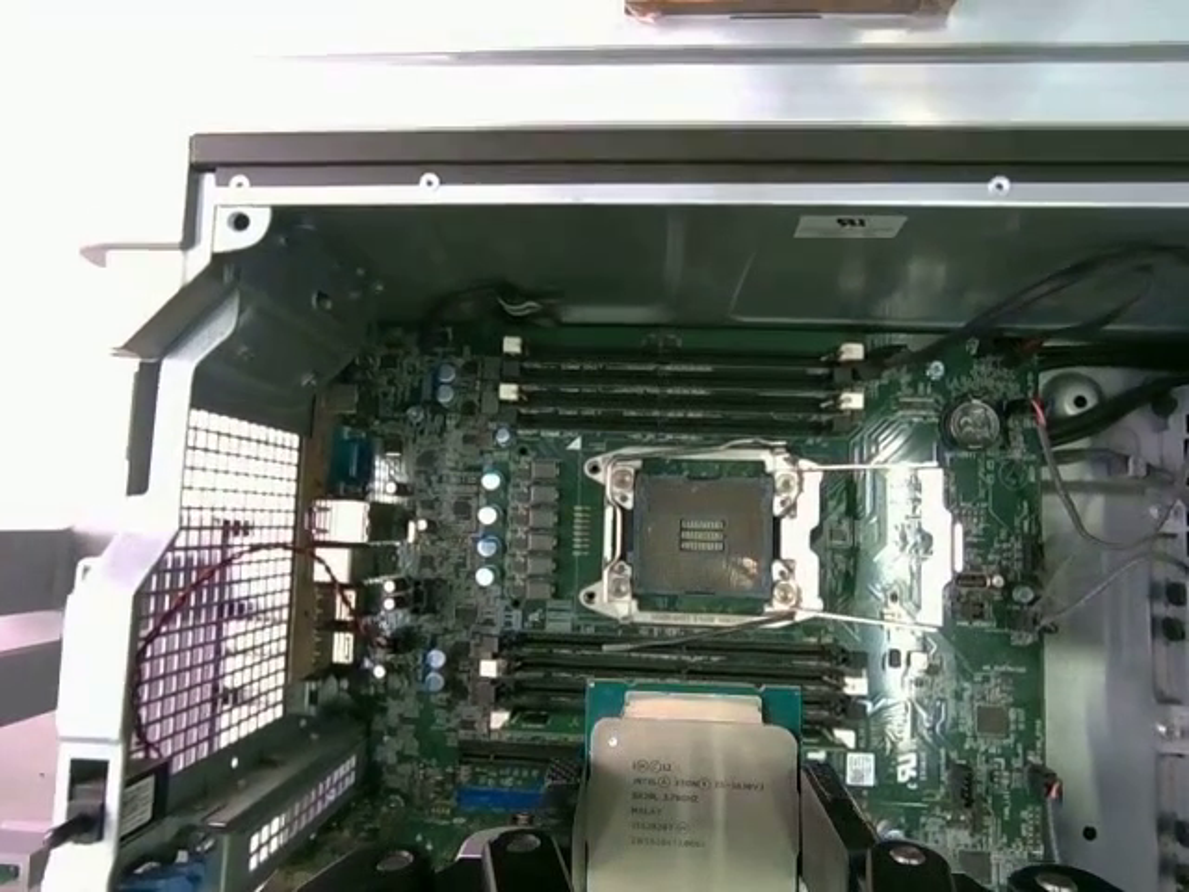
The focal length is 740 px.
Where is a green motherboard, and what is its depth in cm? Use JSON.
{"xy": [911, 655], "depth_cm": 30.3}
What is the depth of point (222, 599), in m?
0.242
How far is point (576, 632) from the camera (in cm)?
31.4
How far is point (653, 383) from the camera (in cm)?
32.1
